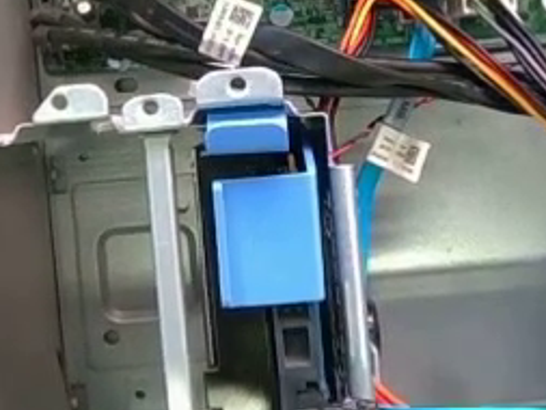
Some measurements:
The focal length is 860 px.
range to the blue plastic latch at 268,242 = 0.172 metres.
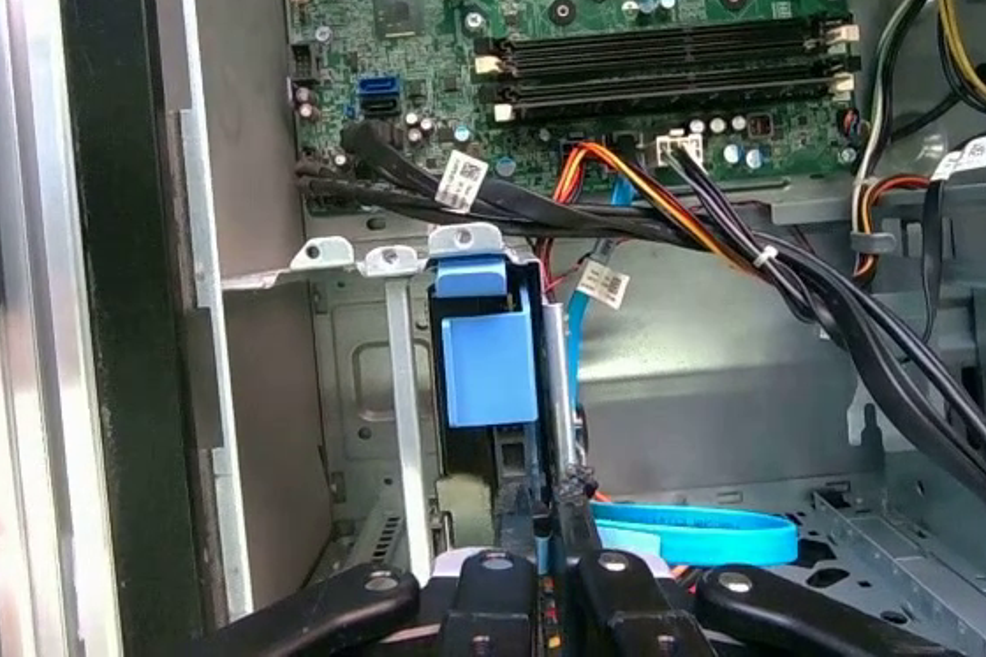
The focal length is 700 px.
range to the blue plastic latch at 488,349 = 0.164 metres.
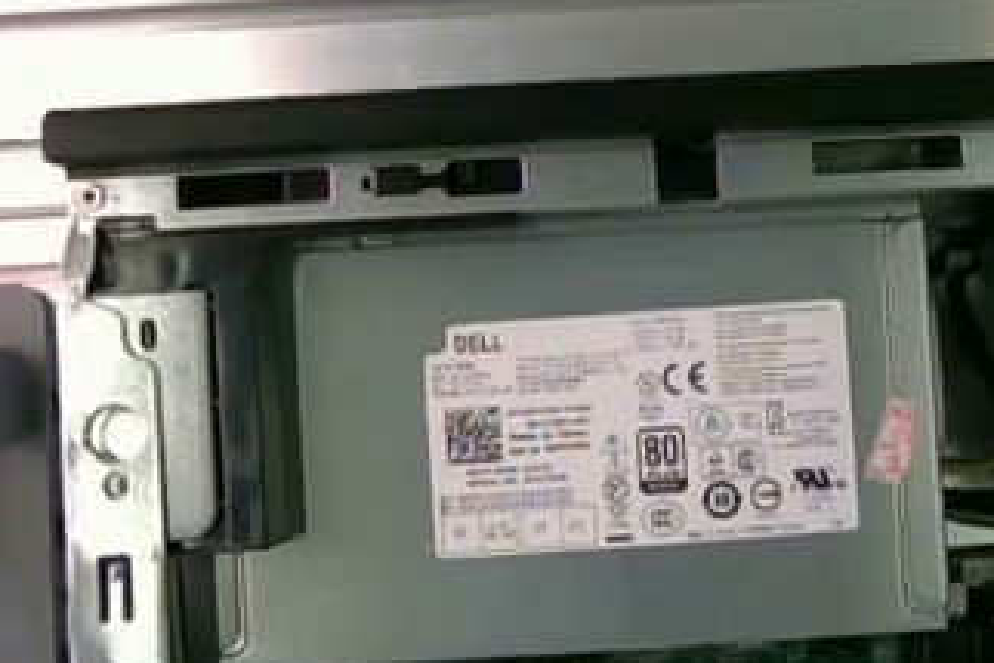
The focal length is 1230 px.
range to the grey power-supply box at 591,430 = 0.224 metres.
